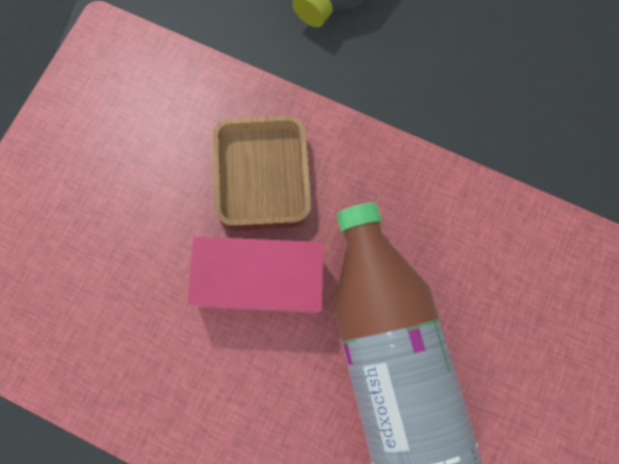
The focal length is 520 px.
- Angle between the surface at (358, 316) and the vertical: 48 degrees
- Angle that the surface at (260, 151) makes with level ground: 0 degrees
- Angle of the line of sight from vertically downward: 11 degrees
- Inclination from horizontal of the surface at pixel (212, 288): 0 degrees
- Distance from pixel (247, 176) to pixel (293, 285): 0.104 m
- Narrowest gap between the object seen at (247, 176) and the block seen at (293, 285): 0.014 m
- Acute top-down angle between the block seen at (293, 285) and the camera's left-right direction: 2 degrees
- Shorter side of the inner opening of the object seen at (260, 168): 0.063 m
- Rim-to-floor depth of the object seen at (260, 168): 0.018 m
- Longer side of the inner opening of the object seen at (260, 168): 0.076 m
